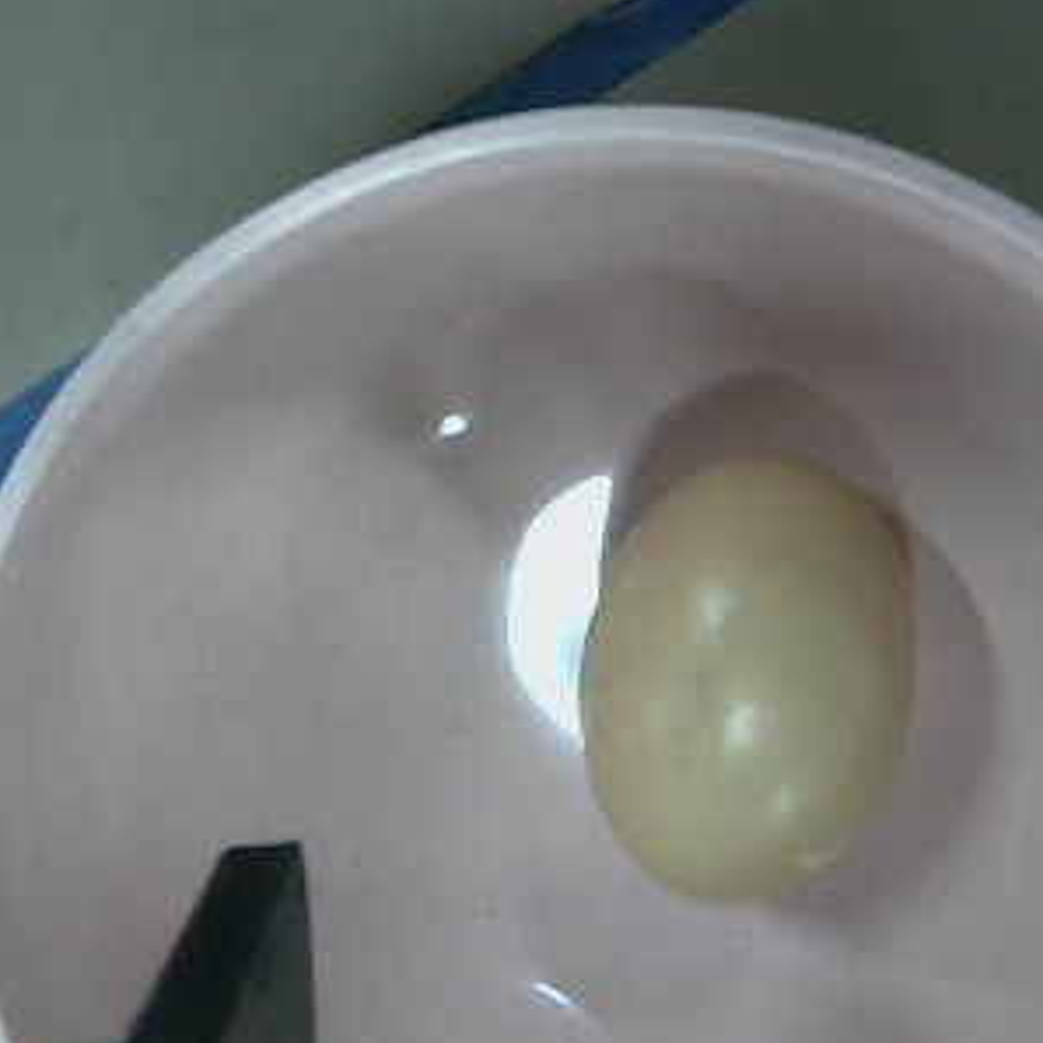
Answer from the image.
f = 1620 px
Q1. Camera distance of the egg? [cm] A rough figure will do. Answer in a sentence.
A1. The camera is 19 cm from the egg.

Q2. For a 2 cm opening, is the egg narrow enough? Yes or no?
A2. no

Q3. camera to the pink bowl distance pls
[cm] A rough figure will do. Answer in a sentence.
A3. The depth is 21 cm.

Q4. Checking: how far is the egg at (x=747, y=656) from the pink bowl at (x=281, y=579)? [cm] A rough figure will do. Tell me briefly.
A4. 6 cm

